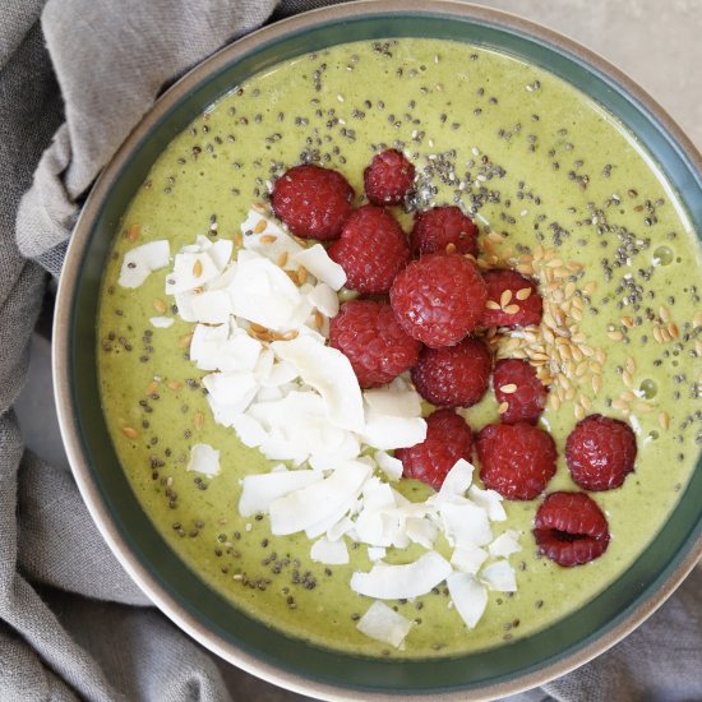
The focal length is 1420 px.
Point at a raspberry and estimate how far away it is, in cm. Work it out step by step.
Location: (439, 299)
Opposite edges: (398, 321), (481, 276)
Span in pixels = √((481 − 398)² + (321 − 276)²) = 94 px
Actual span ≈ 1.9 cm
Depth = focal length × actual span ÷ span in pixels = 1420 × 1.9 ÷ 94 = 28.7 cm
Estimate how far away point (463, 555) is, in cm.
30.3
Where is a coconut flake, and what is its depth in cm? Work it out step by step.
Location: (318, 499)
Opposite edges: (271, 527), (369, 470)
Span in pixels = √((369 − 271)² + (527 − 470)²) = 113 px
Actual span ≈ 2.4 cm
Depth = focal length × actual span ÷ span in pixels = 1420 × 2.4 ÷ 113 = 30.2 cm
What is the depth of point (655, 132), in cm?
29.7
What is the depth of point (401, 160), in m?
0.297
